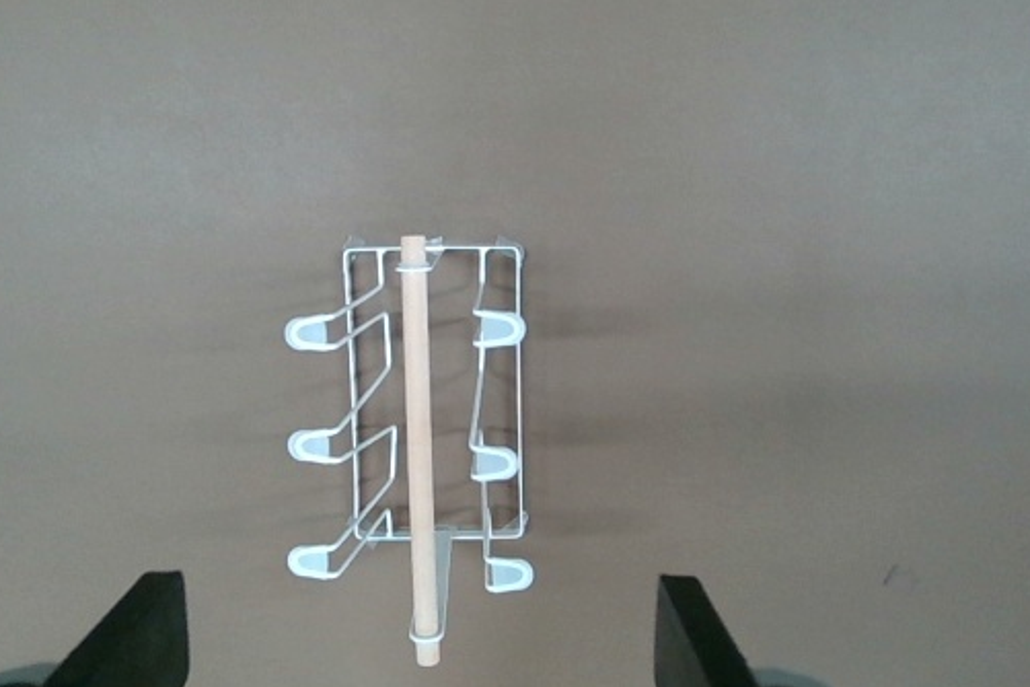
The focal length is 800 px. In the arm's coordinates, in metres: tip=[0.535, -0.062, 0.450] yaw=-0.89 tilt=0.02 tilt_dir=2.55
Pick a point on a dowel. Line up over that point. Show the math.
Dowel: at (412, 245)
Going straight down, the gripper lands at: (470, 347)
Offset right in the picture ~ -0.026 m
Offset up in the picture ~ 0.078 m
Picture right, in the arm's axes = (cos(yaw), sin(yaw)) = (cos(-0.89), sin(-0.89)) = (0.629, -0.777)
Picture up, in the arm's axes = (-sin(yaw), cos(yaw)) = (0.777, 0.629)
Move = offset right * picture right + offset up * picture up = -0.026 * (0.629, -0.777) + 0.078 * (0.777, 0.629) = (0.044, 0.069) m
New position = tip + move = (0.535, -0.062) + (0.044, 0.069) = (0.579, 0.007) m
Length of the move = sqrt(0.044**2 + 0.069**2) = 0.082 m
Already lined up (within 0.02 m)? 0.082 >= 0.02, so no
